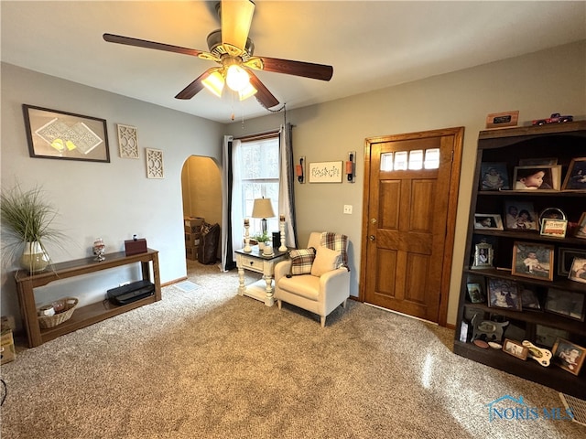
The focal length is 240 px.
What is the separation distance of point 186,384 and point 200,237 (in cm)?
329

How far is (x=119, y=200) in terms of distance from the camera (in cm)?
294

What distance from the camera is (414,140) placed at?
2.47 meters

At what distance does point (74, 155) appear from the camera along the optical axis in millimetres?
2562

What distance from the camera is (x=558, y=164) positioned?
1.85 meters

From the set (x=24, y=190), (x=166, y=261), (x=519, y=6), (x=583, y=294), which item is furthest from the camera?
(x=166, y=261)

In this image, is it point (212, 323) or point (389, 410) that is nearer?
point (389, 410)

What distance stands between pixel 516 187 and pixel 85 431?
3462 millimetres

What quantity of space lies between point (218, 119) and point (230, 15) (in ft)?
9.23

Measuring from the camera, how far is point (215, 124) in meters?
3.96

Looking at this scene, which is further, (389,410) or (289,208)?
(289,208)

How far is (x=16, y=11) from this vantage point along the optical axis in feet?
4.86

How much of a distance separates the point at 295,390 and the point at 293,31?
2584 mm

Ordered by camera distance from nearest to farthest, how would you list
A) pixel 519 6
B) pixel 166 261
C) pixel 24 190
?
pixel 519 6 < pixel 24 190 < pixel 166 261

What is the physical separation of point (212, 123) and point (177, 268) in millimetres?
2401

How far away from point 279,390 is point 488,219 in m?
2.20

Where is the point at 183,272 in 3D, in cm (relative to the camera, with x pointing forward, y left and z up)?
(376, 174, -84)

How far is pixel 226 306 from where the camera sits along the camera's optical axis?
115 inches

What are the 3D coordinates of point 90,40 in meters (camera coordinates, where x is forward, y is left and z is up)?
(1.78, 1.53, 1.35)

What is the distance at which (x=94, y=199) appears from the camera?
2.73m

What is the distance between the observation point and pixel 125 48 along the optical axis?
1873mm

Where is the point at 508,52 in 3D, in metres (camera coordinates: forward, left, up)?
(1.91, -1.75, 1.35)
